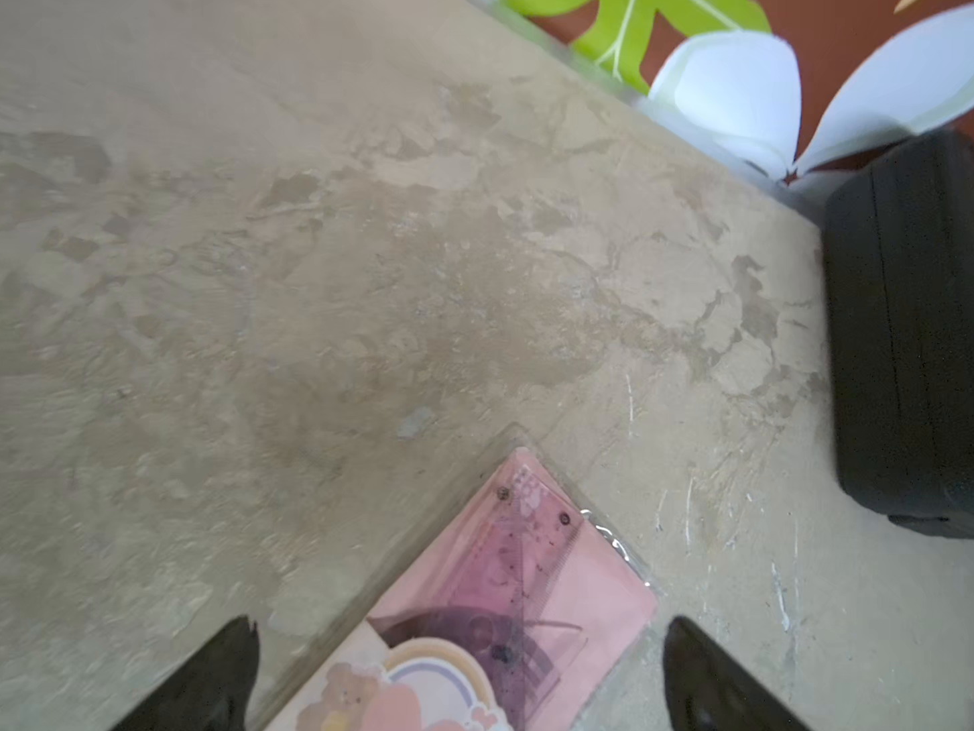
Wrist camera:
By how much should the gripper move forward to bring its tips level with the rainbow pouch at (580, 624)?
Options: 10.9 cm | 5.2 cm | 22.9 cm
5.2 cm
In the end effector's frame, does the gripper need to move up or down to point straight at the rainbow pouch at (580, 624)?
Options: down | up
down
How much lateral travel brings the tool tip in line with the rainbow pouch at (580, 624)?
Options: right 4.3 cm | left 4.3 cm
right 4.3 cm
